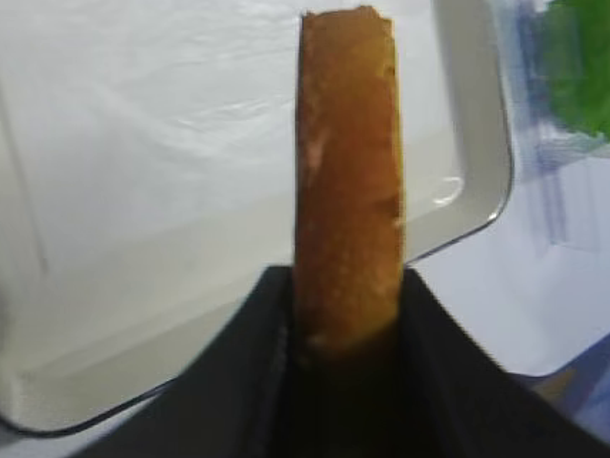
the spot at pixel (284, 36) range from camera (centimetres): 30.3
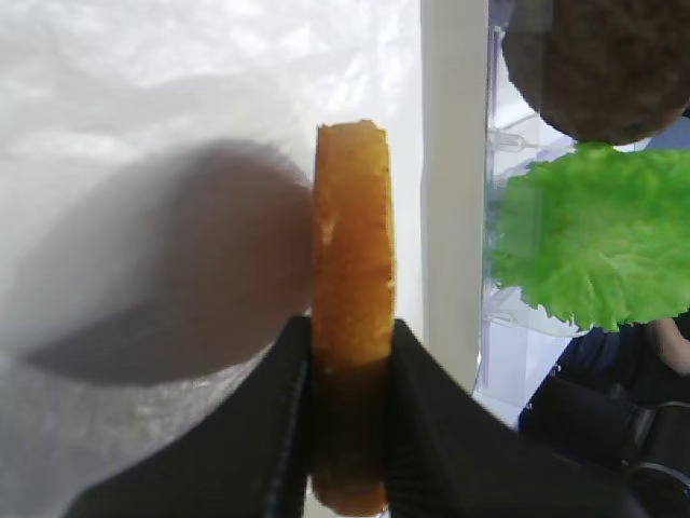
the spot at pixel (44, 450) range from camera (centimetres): 12.6
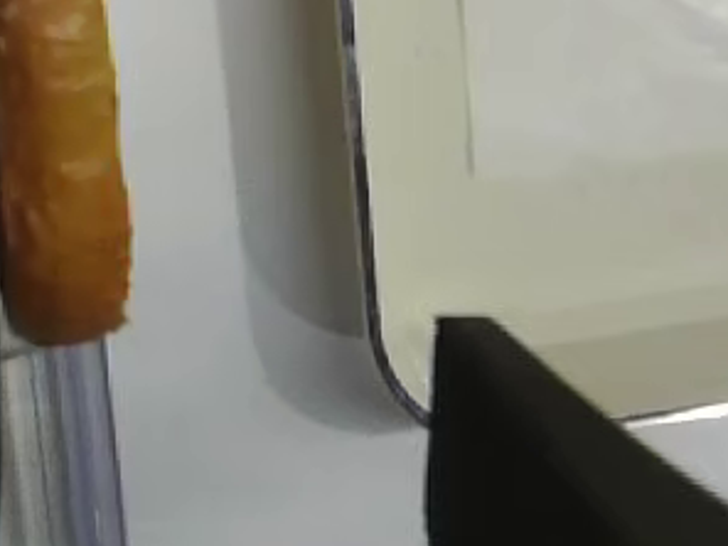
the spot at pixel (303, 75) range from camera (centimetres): 25.9
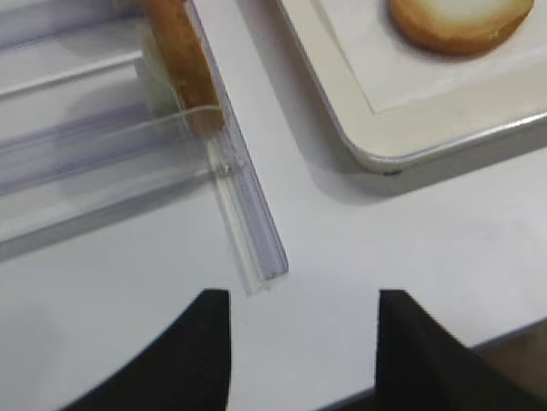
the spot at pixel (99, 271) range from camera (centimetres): 30.9
